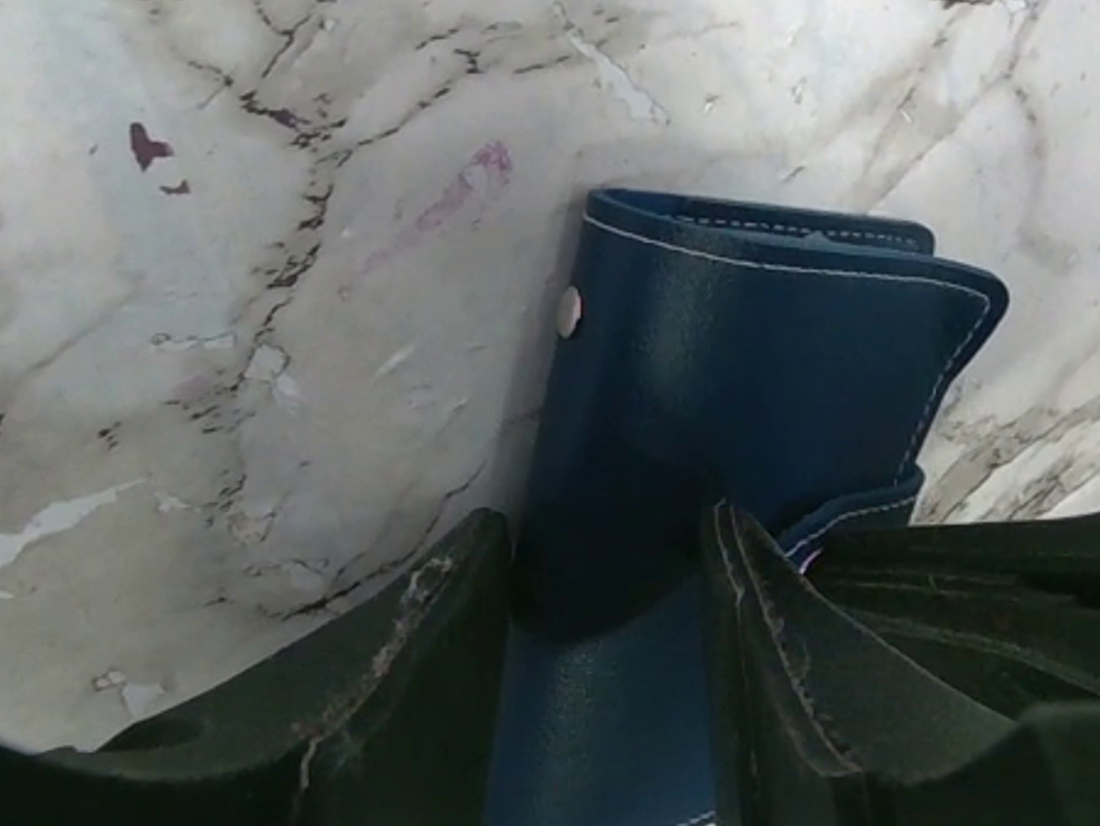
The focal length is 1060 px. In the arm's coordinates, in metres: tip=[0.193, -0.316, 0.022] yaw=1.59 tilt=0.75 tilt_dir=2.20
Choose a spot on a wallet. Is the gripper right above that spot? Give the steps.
Wallet: pixel (772, 329)
Going straight down, the gripper lands at: (605, 531)
Offset right in the image: about 0.023 m
Offset up in the image: about 0.028 m
Image right, in the arm's axes = (cos(yaw), sin(yaw)) = (cos(1.59), sin(1.59)) = (-0.019, 1.000)
Image up, in the arm's axes = (-sin(yaw), cos(yaw)) = (-1.000, -0.019)
Move = offset right * image right + offset up * image up = 0.023 * (-0.019, 1.000) + 0.028 * (-1.000, -0.019) = (-0.028, 0.022) m
New position = tip + move = (0.193, -0.316) + (-0.028, 0.022) = (0.165, -0.294) m
Distance to move = sqrt((-0.028)^2 + 0.022^2) = 0.036 m
Lined up (within 0.02 m)? 0.036 >= 0.02, so no
